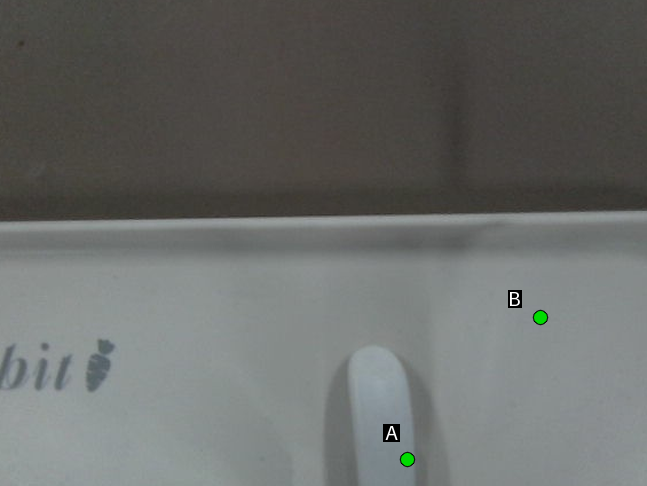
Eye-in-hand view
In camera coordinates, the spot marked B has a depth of 16 cm.
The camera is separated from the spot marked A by 15 cm.
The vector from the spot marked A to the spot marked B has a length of 6 cm.
